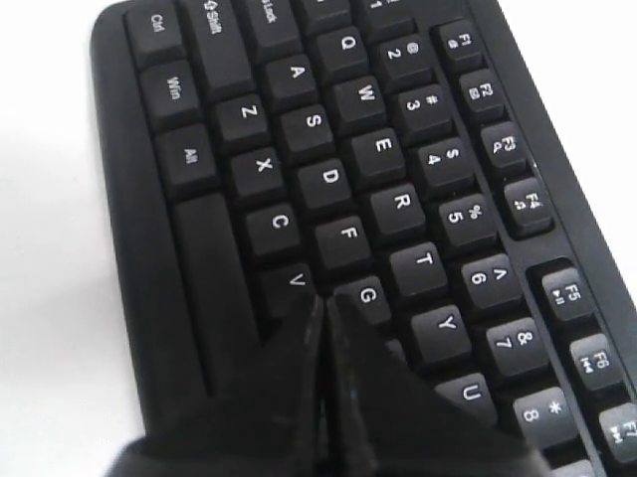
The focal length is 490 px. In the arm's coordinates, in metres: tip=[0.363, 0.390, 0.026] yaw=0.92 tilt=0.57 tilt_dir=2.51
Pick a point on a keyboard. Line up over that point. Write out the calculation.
Keyboard: pixel (359, 148)
Where the gripper would land: (322, 351)
Gap right in the picture ≈ 0.011 m
Gap up in the picture ≈ 0.061 m
Picture right, in the arm's axes = (cos(yaw), sin(yaw)) = (cos(0.92), sin(0.92)) = (0.606, 0.796)
Picture up, in the arm's axes = (-sin(yaw), cos(yaw)) = (-0.796, 0.606)
Move = gap right × picture right + gap up × picture up = 0.011 × (0.606, 0.796) + 0.061 × (-0.796, 0.606) = (-0.042, 0.046) m
Goal = tip + move = (0.363, 0.390) + (-0.042, 0.046) = (0.321, 0.436) m
Length of the move = √((-0.042)² + 0.046²) = 0.062 m
Lined up already (within 0.02 m)? 0.062 ≥ 0.02, so no
